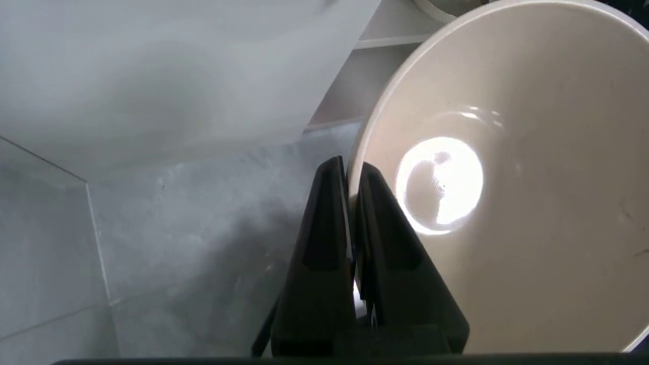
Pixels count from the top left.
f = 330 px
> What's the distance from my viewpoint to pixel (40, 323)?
about 408 mm
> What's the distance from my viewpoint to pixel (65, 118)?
about 343 mm
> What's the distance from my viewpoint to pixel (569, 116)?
about 154 mm
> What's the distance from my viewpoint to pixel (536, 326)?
about 146 mm
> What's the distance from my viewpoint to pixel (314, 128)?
about 709 mm
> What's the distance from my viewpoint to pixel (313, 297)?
about 70 mm
